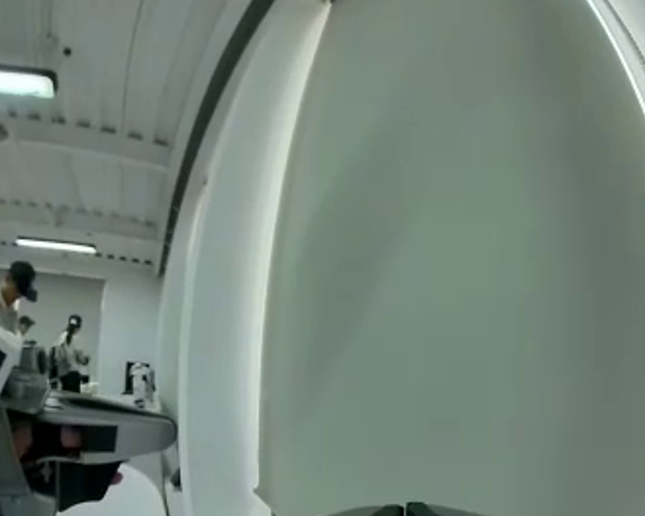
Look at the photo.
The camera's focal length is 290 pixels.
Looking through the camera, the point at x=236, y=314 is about 78 cm away.
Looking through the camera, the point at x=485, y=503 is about 17 cm away.
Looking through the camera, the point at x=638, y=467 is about 9 cm away.
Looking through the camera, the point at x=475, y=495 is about 18 cm away.
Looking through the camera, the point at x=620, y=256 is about 15 cm away.
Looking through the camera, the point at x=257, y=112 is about 98 cm away.
